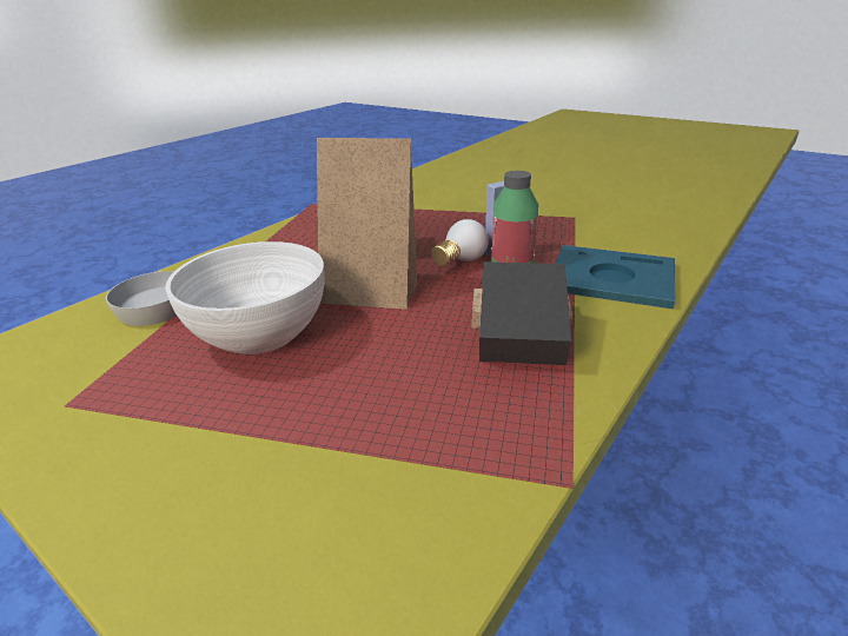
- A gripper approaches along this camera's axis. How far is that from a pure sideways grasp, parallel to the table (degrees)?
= 31
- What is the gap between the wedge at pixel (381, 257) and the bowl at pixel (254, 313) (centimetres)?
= 2
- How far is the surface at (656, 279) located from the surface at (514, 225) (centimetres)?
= 17
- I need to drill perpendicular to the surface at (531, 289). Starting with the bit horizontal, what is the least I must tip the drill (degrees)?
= 72
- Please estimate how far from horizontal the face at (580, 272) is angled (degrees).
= 0
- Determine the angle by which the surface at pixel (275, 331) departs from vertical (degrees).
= 23
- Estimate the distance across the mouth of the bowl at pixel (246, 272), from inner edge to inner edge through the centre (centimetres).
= 14
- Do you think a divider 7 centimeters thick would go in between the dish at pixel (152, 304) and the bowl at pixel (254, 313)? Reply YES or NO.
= NO.
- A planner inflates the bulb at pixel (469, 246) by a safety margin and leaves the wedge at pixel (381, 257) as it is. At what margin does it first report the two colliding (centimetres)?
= 3
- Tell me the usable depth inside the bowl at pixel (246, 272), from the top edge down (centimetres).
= 7
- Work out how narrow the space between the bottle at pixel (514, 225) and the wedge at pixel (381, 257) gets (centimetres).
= 10
